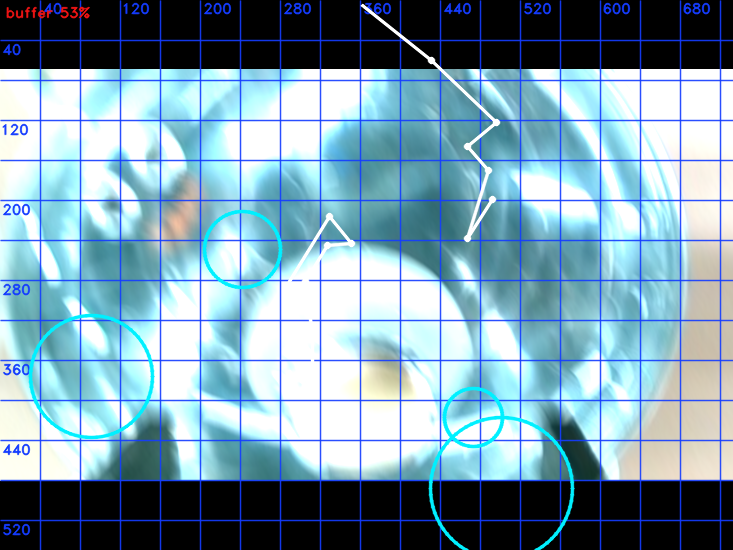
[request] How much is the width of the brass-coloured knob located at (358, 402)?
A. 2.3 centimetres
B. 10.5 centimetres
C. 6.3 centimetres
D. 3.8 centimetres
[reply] D
